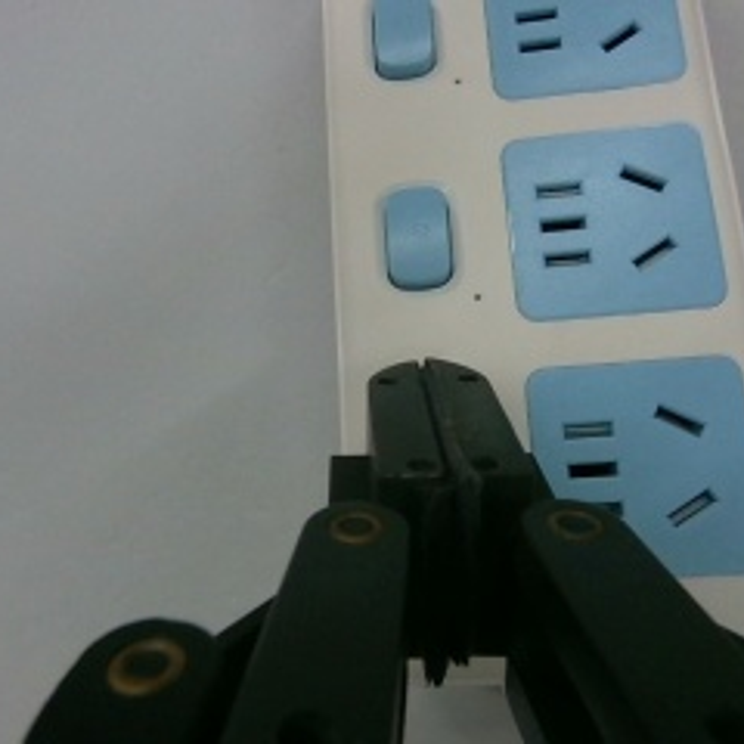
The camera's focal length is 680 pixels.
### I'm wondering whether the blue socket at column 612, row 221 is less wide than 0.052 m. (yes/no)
yes

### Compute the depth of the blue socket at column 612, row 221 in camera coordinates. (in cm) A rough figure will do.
It's about 12 cm away.

